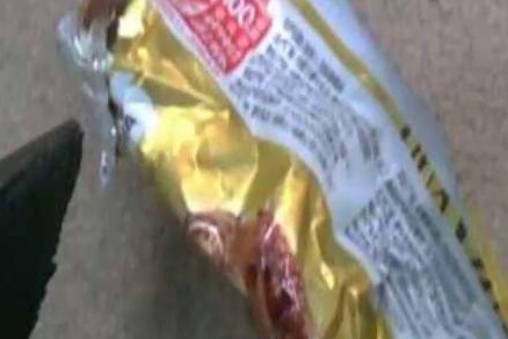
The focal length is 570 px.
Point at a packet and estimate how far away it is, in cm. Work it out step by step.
Pixel: (220, 53)
Endpoints: (228, 275), (433, 121)
Size in pixels = sqrt((433 - 228)**2 + (275 - 121)**2) = 256 px
True size ~ 6.8 cm
Depth = focal length * true size / size in pixels = 570 * 6.8 / 256 = 15.1 cm
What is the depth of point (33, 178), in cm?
9.8
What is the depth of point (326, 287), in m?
0.14
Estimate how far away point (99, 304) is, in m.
0.17
